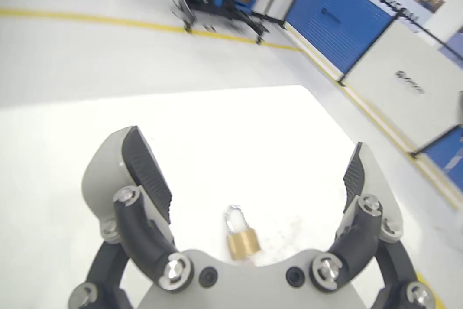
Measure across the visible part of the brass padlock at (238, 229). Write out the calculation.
Actual span ≈ 7.8 cm
Edges: (231, 205), (247, 256)
Span in the image = sqrt((247 - 231)^2 + (256 - 205)^2) = 53 px
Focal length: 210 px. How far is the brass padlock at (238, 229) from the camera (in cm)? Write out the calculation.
Distance = focal length * actual span / span in the image = 210 * 7.8 / 53 = 30.9 cm
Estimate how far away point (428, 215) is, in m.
1.840
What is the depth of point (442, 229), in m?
1.830
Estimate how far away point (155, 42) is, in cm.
165.8
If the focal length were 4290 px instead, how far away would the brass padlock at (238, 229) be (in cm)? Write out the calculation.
Distance = focal length * actual span / span in the image = 4290 * 7.8 / 53 = 631.4 cm
